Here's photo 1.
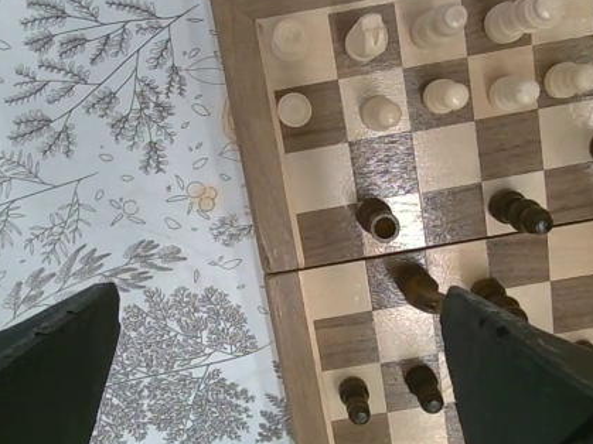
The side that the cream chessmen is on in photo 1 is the right.
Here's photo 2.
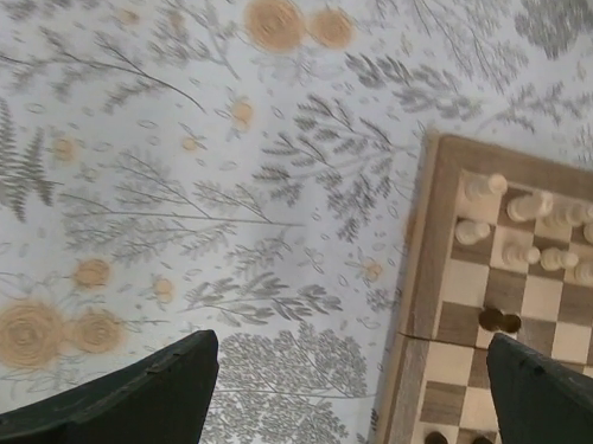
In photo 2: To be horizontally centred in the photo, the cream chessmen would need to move left.
